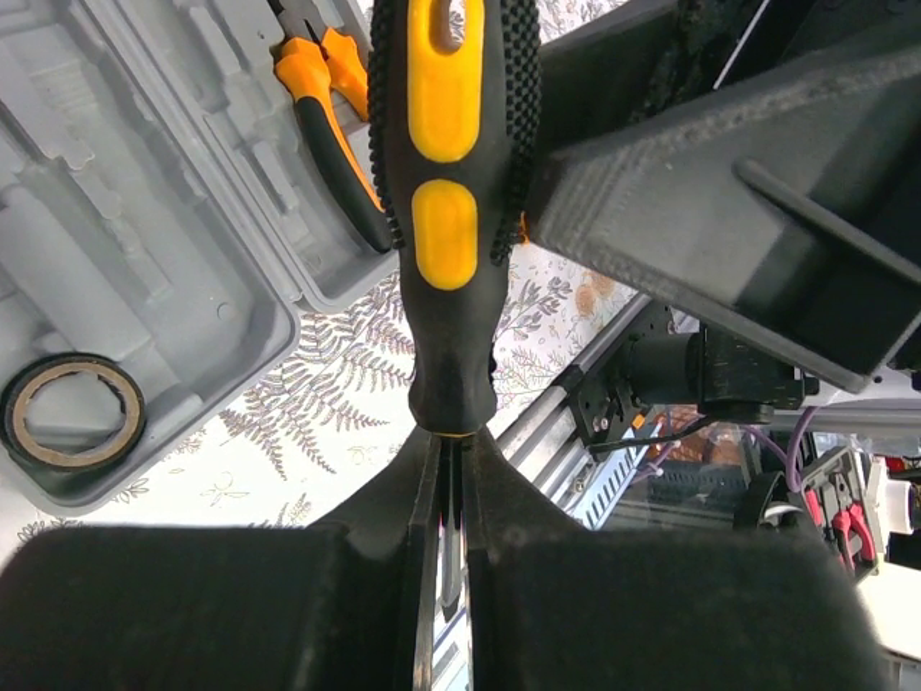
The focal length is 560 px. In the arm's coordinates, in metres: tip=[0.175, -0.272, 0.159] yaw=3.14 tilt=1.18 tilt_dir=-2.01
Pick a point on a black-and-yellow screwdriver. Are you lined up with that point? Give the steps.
Black-and-yellow screwdriver: pixel (446, 189)
Going straight down, the gripper lands at: (216, 420)
Gap right in the picture ≈ -0.053 m (measured in the arm's xy plane; from this camera angle, the point appears right of the landing spot)
Gap up in the picture ≈ 0.034 m
Picture right, in the arm's axes = (cos(yaw), sin(yaw)) = (cos(3.14), sin(3.14)) = (-1.000, 0.002)
Picture up, in the arm's axes = (-sin(yaw), cos(yaw)) = (-0.002, -1.000)
Move = gap right × picture right + gap up × picture up = -0.053 × (-1.000, 0.002) + 0.034 × (-0.002, -1.000) = (0.053, -0.034) m
Target = tip + move = (0.175, -0.272) + (0.053, -0.034) = (0.228, -0.306) m
Length of the move = √(0.053² + (-0.034)²) = 0.063 m
Lined up (within 0.02 m)? 0.063 ≥ 0.02, so no
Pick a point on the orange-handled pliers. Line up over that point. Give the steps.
Orange-handled pliers: pixel (327, 108)
Going straight down, the gripper lands at: (216, 420)
Gap right in the picture ≈ 0.033 m
Gap up in the picture ≈ 0.151 m
Picture right, in the arm's axes = (cos(yaw), sin(yaw)) = (cos(3.14), sin(3.14)) = (-1.000, 0.002)
Picture up, in the arm's axes = (-sin(yaw), cos(yaw)) = (-0.002, -1.000)
Move = gap right × picture right + gap up × picture up = 0.033 × (-1.000, 0.002) + 0.151 × (-0.002, -1.000) = (-0.033, -0.151) m
Target = tip + move = (0.175, -0.272) + (-0.033, -0.151) = (0.142, -0.423) m
Length of the move = √((-0.033)² + (-0.151)²) = 0.155 m
Lined up already (within 0.02 m)? 0.155 ≥ 0.02, so no
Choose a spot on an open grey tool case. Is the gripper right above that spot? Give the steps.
Open grey tool case: pixel (135, 232)
Going straight down, the gripper lands at: (216, 420)
Gap right in the picture ≈ -0.041 m
Gap up in the picture ≈ 0.076 m
Picture right, in the arm's axes = (cos(yaw), sin(yaw)) = (cos(3.14), sin(3.14)) = (-1.000, 0.002)
Picture up, in the arm's axes = (-sin(yaw), cos(yaw)) = (-0.002, -1.000)
Move = gap right × picture right + gap up × picture up = -0.041 × (-1.000, 0.002) + 0.076 × (-0.002, -1.000) = (0.041, -0.076) m
Target = tip + move = (0.175, -0.272) + (0.041, -0.076) = (0.216, -0.348) m
Length of the move = √(0.041² + (-0.076)²) = 0.086 m
Lined up (within 0.02 m)? 0.086 ≥ 0.02, so no
